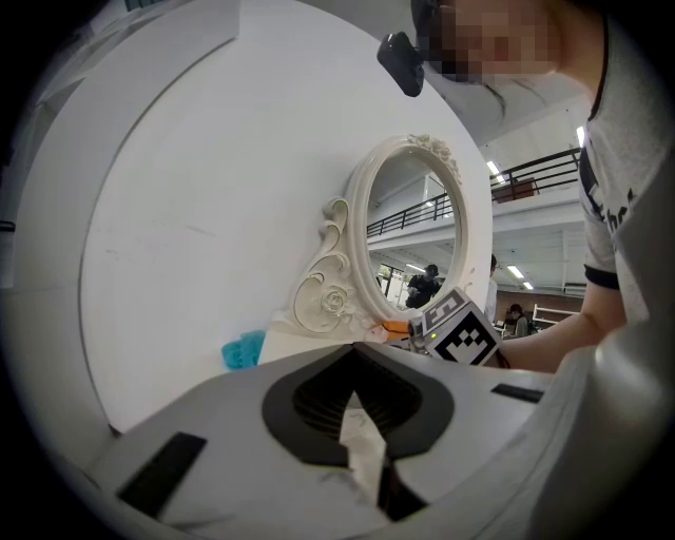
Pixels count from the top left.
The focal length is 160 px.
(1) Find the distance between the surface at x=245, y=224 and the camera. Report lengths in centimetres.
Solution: 30.0 cm
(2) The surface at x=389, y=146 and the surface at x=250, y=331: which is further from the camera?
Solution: the surface at x=389, y=146
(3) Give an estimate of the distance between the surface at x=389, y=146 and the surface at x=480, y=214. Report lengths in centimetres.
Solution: 62.2 cm
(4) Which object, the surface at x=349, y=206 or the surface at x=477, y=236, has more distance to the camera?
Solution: the surface at x=477, y=236
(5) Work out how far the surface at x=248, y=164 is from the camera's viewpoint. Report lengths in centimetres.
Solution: 29.1 cm
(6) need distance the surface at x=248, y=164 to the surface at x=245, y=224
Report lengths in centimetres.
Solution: 14.3 cm
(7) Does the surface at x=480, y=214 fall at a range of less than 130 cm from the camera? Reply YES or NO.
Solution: YES
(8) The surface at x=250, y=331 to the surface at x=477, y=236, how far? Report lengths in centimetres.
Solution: 92.8 cm
